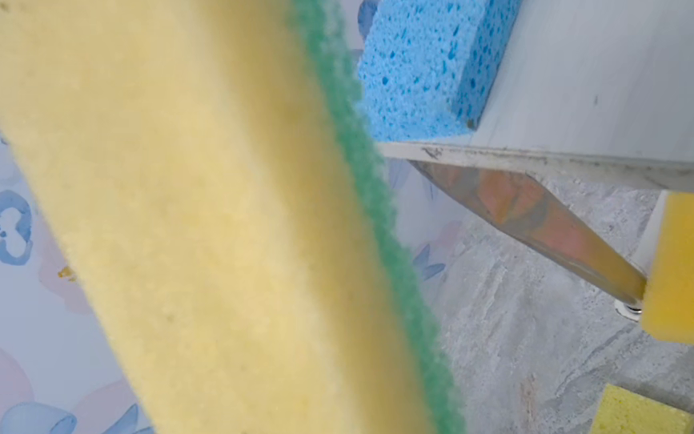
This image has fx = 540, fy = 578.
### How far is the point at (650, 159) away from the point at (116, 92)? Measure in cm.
approximately 11.7 cm

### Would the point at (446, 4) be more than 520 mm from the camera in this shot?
no

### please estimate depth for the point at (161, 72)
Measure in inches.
approximately 2.8 in

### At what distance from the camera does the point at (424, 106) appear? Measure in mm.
approximately 197 mm

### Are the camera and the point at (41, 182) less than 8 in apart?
yes

